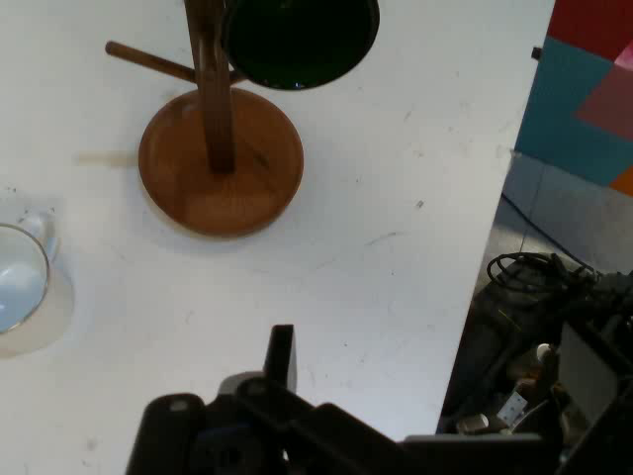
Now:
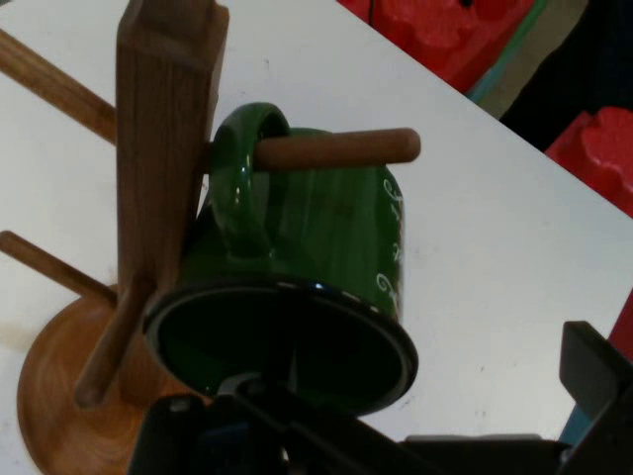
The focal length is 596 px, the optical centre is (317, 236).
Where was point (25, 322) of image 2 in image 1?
[123, 148]
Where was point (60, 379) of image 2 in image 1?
[166, 171]
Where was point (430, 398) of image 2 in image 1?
[423, 106]
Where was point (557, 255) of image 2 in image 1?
out of view
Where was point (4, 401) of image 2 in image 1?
[135, 198]
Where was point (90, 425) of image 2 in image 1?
[198, 192]
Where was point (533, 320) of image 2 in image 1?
[486, 26]
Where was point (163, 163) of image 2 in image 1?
out of view
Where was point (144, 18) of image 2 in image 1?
out of view
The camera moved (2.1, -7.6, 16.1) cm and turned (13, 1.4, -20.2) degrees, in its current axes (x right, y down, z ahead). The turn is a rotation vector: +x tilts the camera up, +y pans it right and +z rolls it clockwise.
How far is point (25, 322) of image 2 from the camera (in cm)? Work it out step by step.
Match in image 1: (123, 148)
Lens distortion: small
Without the rotation = (123, 148) rotated by (-13, -1.4, 20.2) degrees = (130, 218)
Parallax in x = 130 - 25 = 105 px
Pixels from centre = 130 - 317 = -187 px
Depth = (focal length * move right - pixels from centre * move ahead) / parallax = (596 * 2.1 - (-187) * 16.1) / 105 = (1251.6 - (-3010.7)) / 105 = 4262.3 / 105 = 40.6 cm
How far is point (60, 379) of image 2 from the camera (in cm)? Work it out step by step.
Match in image 1: (166, 171)
Lens distortion: small
Without the rotation = (166, 171) rotated by (-13, -1.4, 20.2) degrees = (160, 253)
Parallax in y = 253 - 379 = -126 px
Pixels from centre = 253 - 236 = 17 px
Depth = (focal length * move down - pixels from centre * move ahead) / parallax = (596 * (-7.6) - 17 * 16.1) / (-126) = (-4529.6 - 273.7) / (-126) = -4803.3 / (-126) = 38.1 cm
